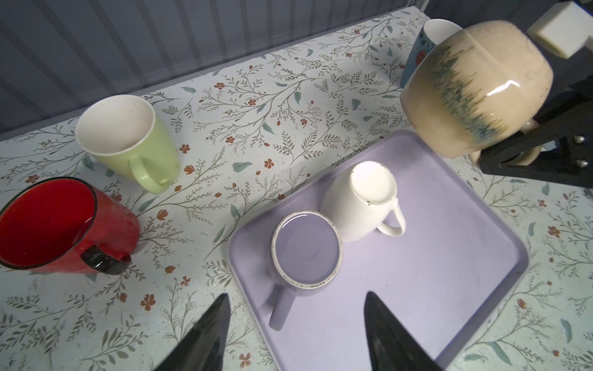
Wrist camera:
- the white mug at (359, 201) along-axis distance ahead of gripper: 13.0 centimeters.
- range to the pale green ceramic mug at (122, 133) from gripper tips: 32.1 centimeters.
- claw tip to the red enamel mug at (66, 229) distance: 32.9 centimeters.
- the white mug at (359, 201) lateral offset from the gripper axis: Right: 6.9 centimeters.
- the lilac plastic tray at (441, 273) horizontal side vs hand: Right.
- tool tip to the lilac plastic tray at (441, 273) along axis: 14.9 centimeters.
